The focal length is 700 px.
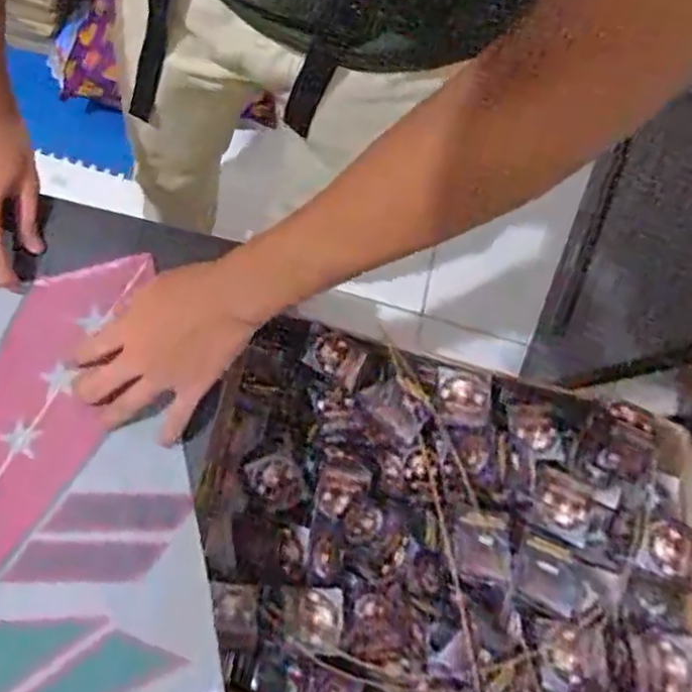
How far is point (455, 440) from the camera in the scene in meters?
0.888

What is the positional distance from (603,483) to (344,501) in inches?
12.89

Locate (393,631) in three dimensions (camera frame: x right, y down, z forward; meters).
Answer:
(0.036, 0.284, 0.841)

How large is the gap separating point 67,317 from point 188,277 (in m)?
0.129

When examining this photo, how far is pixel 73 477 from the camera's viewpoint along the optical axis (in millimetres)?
551

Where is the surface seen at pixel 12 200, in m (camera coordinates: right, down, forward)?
(-0.280, -0.118, 0.536)

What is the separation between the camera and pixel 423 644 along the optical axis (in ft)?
2.858

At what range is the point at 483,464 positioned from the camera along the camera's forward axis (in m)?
0.873

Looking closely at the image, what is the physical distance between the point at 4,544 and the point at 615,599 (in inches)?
27.02

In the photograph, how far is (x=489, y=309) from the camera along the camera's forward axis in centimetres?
146.9

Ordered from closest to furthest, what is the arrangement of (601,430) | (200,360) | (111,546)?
(200,360) → (111,546) → (601,430)

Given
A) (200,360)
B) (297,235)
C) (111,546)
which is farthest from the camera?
(111,546)

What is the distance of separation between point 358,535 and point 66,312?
17.49 inches

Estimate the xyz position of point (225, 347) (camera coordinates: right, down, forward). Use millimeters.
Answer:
(-86, -1, 492)

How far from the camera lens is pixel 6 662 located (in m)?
0.531

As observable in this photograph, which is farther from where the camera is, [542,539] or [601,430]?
[601,430]

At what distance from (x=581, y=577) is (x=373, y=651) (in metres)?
0.261

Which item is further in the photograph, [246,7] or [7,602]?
[7,602]

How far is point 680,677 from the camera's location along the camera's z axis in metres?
0.884

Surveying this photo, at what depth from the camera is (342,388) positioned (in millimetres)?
906

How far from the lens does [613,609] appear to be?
36.73 inches

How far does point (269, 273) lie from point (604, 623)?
62.0 centimetres
